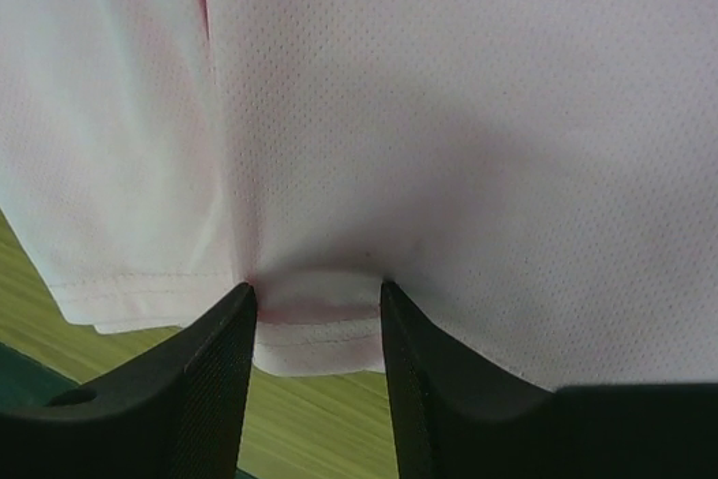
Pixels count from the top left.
Could you check whether the gripper is right or left of the pink cloth at pixel (x=442, y=71) in this image?
left
Locate the hem at pixel (x=316, y=292) first; is the pink cloth at pixel (x=442, y=71) on its left or right side in the image?
right
Does the pink cloth at pixel (x=442, y=71) need to move down or up in the image so that it reaches the hem at pixel (x=316, y=292)?
down
Would moving the gripper ahead by 1 centimetre leave its fingertips short of the pink cloth at pixel (x=442, y=71)?
Yep
